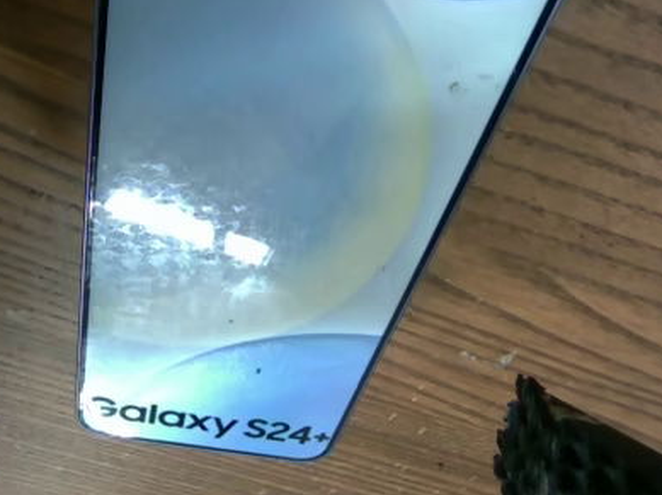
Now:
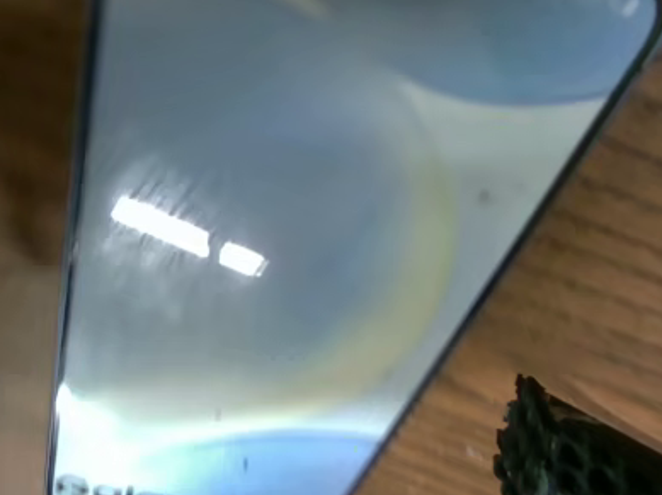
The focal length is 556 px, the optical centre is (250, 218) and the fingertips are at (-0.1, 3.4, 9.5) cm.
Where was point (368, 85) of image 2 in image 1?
out of view
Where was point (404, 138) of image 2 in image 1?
[381, 39]
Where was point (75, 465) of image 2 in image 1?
[102, 387]
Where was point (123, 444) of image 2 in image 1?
[144, 365]
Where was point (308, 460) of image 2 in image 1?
[315, 363]
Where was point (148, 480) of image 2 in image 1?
[170, 395]
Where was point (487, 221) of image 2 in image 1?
[459, 114]
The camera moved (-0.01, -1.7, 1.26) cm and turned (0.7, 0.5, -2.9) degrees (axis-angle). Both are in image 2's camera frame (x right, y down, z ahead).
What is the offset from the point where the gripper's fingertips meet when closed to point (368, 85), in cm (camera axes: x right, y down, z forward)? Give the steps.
In image 1: out of view, so can't triangulate
Estimated depth ≈ 7.8 cm
Right of the camera = (x - centre x) × depth / focal length = (368 - 250) × 7.8 / 556 = 1.7 cm
Down from the camera = (y - centre y) × depth / focal length = (85 - 218) × 7.8 / 556 = -1.9 cm
From the fingertips = (right, down, depth) - fingertips = (1.7, -1.9, 7.8) - (-0.1, 3.4, 9.5) = (1.8, -5.3, -1.7) cm
Between the fingers? no
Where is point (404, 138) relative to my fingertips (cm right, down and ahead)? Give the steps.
In image 1: (381, 39)
Lens distortion: small
With the camera's turn undone = (381, 39) rotated by (-0.7, -0.5, 2.9) degrees = (384, 54)
Disparity in y = 54 - 138 = -84 px
Pixels from centre = 54 - 218 = -164 px
Depth = (focal length × move down - pixels from centre × move ahead) / disparity = (556 × (-1.7) - (-164) × 1.26) / (-84) = (-945.2 - (-206.64)) / (-84) = -738.56 / (-84) = 8.8 cm
Right of the camera = (x - centre x) × depth / focal length = (404 - 250) × 8.8 / 556 = 2.4 cm
Down from the camera = (y - centre y) × depth / focal length = (138 - 218) × 8.8 / 556 = -1.3 cm
From the fingertips = (right, down, depth) - fingertips = (2.4, -1.3, 8.8) - (-0.1, 3.4, 9.5) = (2.5, -4.7, -0.7) cm
Between the fingers? no
